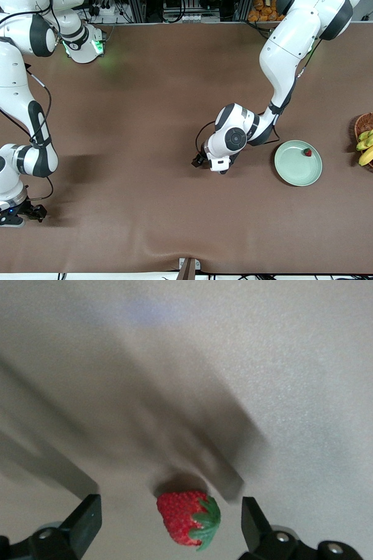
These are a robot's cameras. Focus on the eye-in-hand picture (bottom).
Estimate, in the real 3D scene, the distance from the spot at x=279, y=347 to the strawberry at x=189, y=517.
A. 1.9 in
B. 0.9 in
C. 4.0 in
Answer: C
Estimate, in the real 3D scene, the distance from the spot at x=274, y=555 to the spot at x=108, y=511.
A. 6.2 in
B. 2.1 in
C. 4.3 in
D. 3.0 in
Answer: C
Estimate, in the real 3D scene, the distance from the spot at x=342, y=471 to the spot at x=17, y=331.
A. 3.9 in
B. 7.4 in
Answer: B
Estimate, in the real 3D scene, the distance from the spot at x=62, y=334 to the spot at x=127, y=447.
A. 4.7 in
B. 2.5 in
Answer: B
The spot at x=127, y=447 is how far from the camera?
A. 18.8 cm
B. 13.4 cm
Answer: B
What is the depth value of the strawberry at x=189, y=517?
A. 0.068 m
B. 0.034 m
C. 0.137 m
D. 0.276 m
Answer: C
